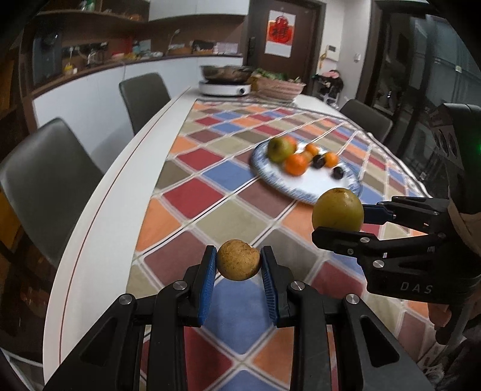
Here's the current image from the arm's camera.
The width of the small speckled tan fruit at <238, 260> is 26 millimeters.
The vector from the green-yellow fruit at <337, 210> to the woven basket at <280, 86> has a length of 745 millimeters.
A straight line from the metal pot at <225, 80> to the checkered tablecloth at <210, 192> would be 664 millimeters long.
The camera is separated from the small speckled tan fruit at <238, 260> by 102 millimeters.
